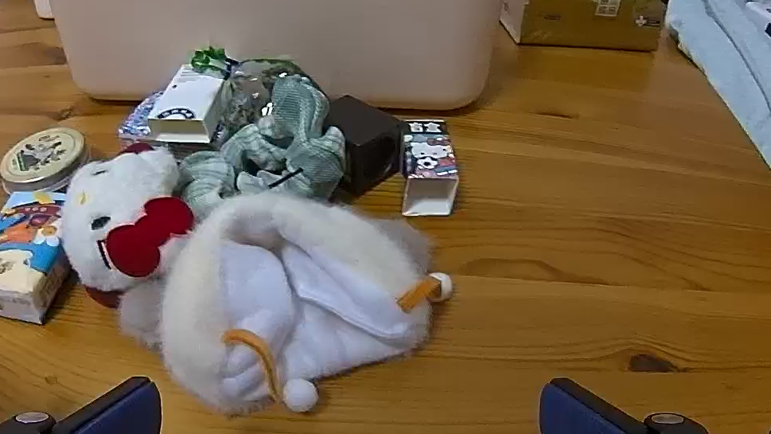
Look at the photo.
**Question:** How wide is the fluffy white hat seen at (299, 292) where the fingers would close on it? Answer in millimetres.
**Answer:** Approximately 91 mm.

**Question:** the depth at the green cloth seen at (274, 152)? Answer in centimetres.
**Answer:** Approximately 28.0 cm.

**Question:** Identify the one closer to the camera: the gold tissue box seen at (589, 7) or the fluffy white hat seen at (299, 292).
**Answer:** The fluffy white hat.

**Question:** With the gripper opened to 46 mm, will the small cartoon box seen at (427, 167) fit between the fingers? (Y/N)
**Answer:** Y.

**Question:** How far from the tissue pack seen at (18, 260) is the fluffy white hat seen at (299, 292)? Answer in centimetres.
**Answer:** Approximately 12.6 cm.

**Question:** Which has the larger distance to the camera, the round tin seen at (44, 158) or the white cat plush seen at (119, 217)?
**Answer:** The round tin.

